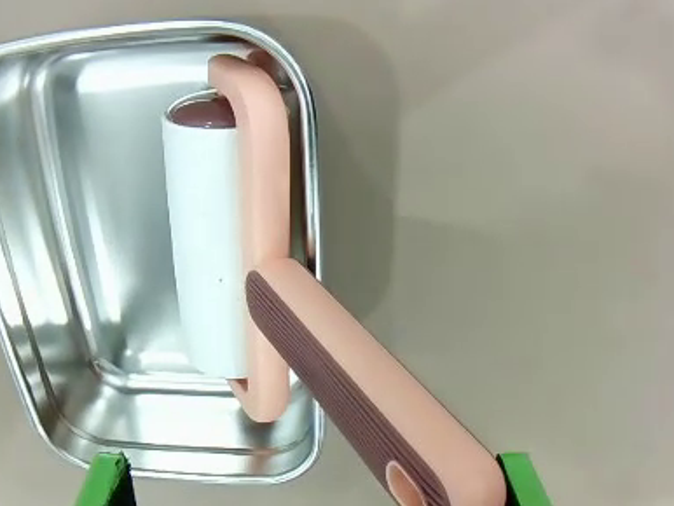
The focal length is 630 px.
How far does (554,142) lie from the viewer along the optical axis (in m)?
0.240

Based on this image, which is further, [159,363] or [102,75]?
[159,363]

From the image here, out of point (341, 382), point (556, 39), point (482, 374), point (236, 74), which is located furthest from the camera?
point (482, 374)

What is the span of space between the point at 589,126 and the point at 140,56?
177 mm

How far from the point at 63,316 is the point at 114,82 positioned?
0.105 meters

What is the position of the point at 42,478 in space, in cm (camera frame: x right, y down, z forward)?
(-18.1, 13.6, 34.3)

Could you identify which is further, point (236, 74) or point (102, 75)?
point (102, 75)

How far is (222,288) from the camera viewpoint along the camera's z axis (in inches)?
8.78

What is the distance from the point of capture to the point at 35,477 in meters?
0.343

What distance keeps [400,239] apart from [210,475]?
0.418 ft

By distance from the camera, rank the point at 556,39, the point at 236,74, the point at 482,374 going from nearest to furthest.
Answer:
the point at 236,74 < the point at 556,39 < the point at 482,374

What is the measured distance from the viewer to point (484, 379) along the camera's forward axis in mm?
293

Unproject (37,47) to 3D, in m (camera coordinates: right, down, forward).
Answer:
(-0.092, -0.066, 0.176)

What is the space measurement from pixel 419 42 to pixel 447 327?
0.126m

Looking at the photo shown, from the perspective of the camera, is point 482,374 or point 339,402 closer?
point 339,402

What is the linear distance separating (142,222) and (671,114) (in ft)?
0.742

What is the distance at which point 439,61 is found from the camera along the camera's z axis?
229 mm

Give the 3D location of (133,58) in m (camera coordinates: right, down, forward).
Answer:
(-0.078, -0.076, 0.229)

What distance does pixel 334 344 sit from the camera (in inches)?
6.67

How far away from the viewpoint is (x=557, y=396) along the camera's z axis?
0.971 ft

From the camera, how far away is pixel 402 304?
276 millimetres

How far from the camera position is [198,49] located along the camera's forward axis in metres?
0.225

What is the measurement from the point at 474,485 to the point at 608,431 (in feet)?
0.724
